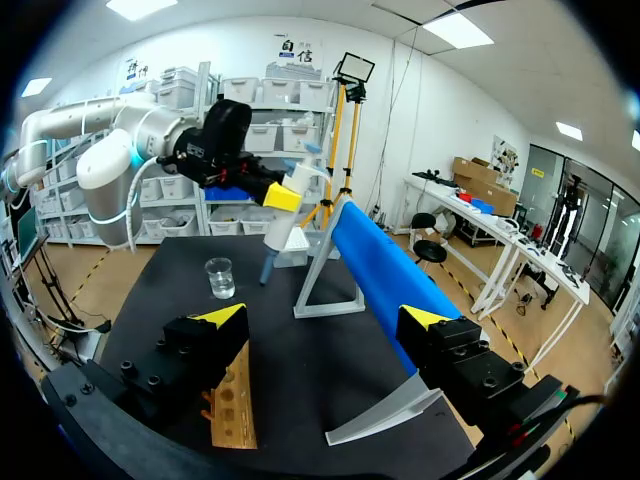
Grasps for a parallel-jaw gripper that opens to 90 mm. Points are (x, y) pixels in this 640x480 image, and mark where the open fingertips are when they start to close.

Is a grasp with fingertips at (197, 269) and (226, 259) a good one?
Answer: No

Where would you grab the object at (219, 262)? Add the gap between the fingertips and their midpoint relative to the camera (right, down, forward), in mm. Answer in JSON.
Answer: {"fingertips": [[203, 278], [236, 272]], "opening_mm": 85, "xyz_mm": [-248, 100, 454]}

